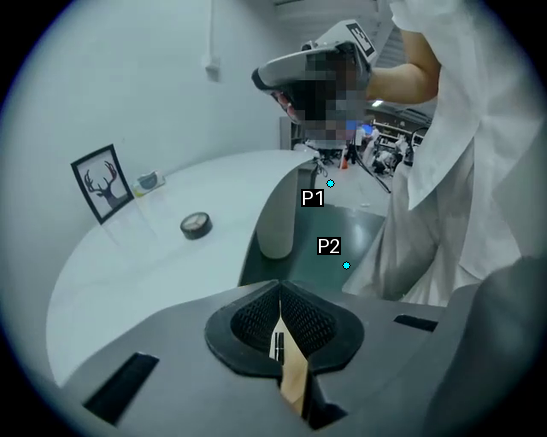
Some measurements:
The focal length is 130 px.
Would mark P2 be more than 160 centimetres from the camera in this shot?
no
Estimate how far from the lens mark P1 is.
Approximately 247.4 centimetres.
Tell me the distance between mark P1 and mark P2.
It's about 195.3 centimetres.
